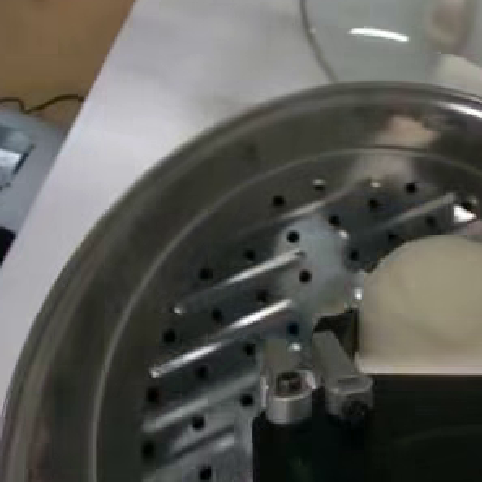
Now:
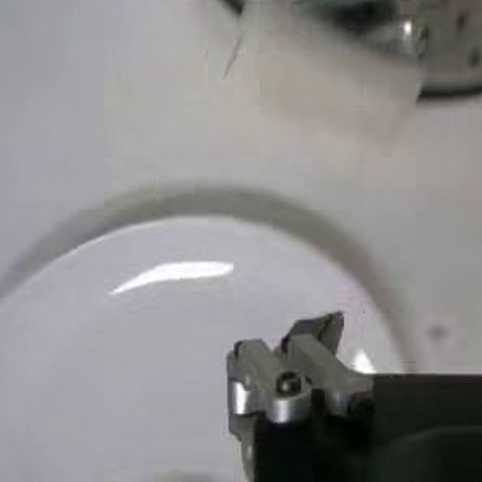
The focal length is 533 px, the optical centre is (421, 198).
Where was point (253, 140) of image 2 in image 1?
out of view
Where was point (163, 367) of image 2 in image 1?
out of view
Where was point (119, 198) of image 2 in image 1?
out of view
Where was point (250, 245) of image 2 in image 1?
out of view
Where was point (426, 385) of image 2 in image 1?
on the gripper
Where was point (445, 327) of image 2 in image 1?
out of view
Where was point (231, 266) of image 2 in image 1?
out of view
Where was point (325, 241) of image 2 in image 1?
out of view
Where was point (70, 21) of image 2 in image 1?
out of view
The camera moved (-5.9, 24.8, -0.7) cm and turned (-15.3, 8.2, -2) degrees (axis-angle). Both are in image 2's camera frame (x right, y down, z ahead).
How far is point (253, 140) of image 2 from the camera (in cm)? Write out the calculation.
Same point in image 1: out of view, so can't triangulate
Depth ≈ 40.7 cm
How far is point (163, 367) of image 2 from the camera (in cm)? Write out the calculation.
Same point in image 1: out of view, so can't triangulate
Depth ≈ 38.4 cm
